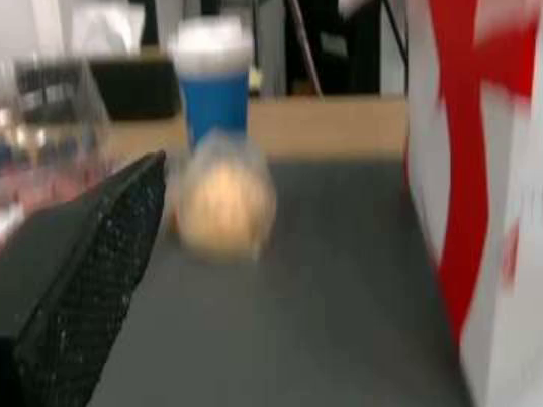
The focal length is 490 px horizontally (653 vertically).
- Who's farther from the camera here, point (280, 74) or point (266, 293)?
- point (280, 74)
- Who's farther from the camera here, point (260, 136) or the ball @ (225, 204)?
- point (260, 136)
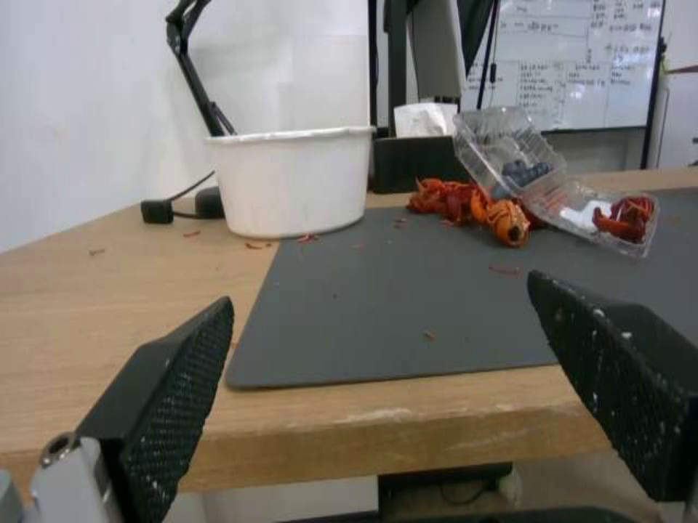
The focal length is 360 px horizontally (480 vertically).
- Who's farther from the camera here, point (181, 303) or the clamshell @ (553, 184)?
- the clamshell @ (553, 184)
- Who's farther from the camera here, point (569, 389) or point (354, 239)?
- point (354, 239)
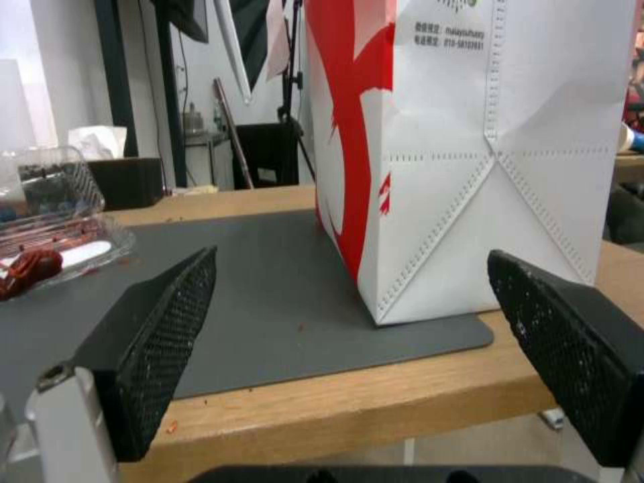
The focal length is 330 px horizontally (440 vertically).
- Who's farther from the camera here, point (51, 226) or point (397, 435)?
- point (51, 226)
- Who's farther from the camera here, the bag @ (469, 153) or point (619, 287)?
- point (619, 287)
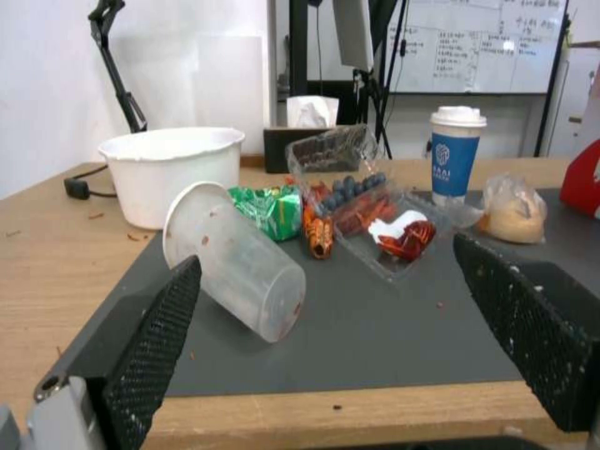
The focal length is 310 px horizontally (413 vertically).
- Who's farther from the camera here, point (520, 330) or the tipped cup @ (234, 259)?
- the tipped cup @ (234, 259)
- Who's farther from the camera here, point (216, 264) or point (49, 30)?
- point (49, 30)
